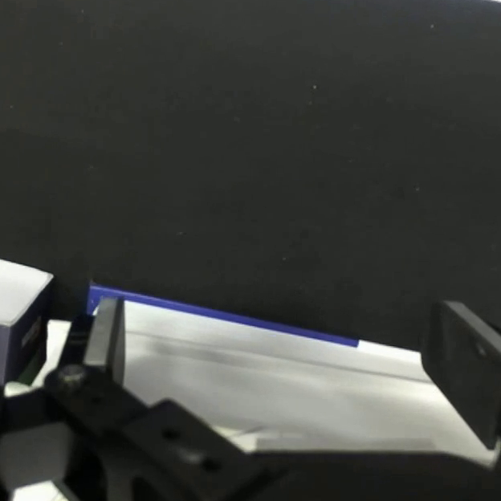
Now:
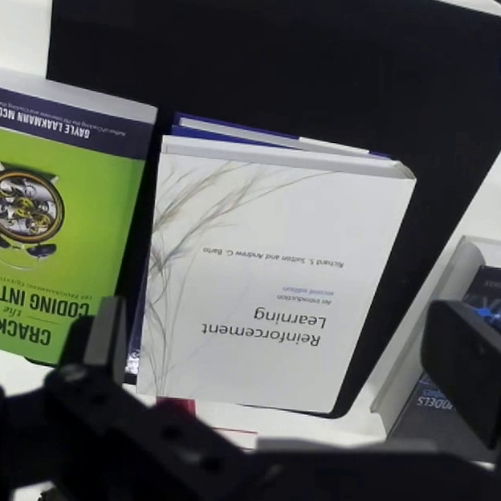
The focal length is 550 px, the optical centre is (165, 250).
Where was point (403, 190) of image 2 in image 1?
out of view
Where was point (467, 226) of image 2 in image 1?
out of view
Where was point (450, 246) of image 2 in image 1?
out of view
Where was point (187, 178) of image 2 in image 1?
hidden
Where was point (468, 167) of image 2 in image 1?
out of view
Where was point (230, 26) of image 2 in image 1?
[192, 113]
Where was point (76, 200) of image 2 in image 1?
out of view
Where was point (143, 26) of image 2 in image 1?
[7, 113]
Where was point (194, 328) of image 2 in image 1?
out of view
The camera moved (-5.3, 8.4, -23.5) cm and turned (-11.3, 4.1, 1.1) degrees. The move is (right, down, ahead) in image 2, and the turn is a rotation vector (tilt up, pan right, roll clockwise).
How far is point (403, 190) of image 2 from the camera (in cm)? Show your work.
Match in image 1: out of view, so can't triangulate
Estimated depth ≈ 38.8 cm
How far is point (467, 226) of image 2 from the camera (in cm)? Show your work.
Match in image 1: out of view, so can't triangulate
Estimated depth ≈ 48.6 cm
